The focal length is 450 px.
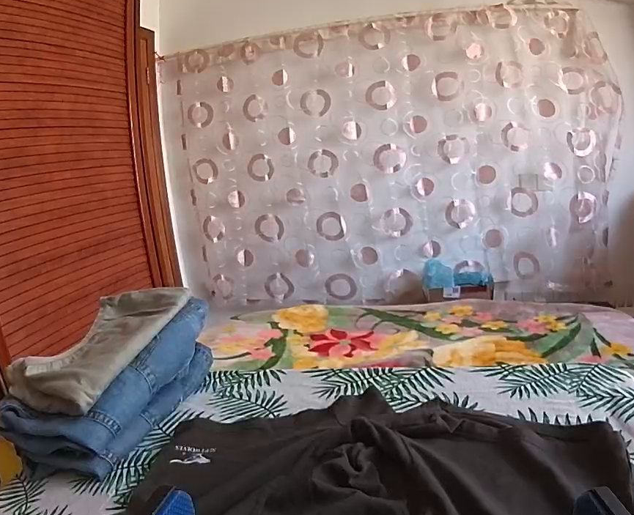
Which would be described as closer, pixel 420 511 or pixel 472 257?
pixel 420 511

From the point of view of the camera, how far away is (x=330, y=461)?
0.248 m

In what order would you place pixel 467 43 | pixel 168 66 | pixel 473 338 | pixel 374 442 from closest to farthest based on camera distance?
pixel 374 442
pixel 473 338
pixel 467 43
pixel 168 66

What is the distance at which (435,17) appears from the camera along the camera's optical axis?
197.1 centimetres

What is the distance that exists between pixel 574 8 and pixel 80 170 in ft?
7.018

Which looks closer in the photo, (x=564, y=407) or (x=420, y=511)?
(x=420, y=511)

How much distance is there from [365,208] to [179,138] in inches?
42.04

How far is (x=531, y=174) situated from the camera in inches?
76.70

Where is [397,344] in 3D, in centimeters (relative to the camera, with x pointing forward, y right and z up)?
(109.2, 19.2, -20.7)

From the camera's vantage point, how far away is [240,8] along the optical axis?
2224 mm

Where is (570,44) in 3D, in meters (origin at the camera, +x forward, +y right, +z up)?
(1.814, 1.111, 1.085)

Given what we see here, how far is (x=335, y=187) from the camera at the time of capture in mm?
2203

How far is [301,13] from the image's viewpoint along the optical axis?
2145 millimetres

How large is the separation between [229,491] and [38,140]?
109.3 centimetres

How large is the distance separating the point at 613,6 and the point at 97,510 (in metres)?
2.572

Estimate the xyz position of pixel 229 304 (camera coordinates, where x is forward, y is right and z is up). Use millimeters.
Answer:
(2432, -459, -234)

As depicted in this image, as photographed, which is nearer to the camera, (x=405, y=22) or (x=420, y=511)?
(x=420, y=511)

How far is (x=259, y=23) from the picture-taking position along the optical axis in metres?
2.207

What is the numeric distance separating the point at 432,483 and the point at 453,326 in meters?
1.020

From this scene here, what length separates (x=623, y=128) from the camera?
1.798m

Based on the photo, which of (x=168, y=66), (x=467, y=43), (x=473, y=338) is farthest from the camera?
(x=168, y=66)

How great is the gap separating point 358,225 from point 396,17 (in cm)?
105.4

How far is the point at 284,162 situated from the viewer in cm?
225.1
